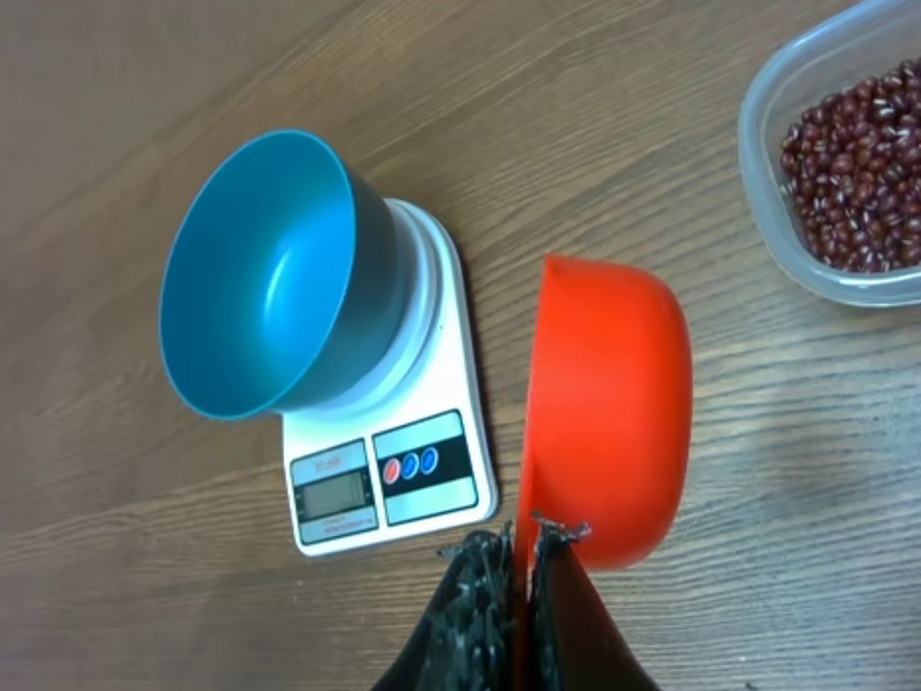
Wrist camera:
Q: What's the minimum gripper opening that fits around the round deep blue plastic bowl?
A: 162 mm.
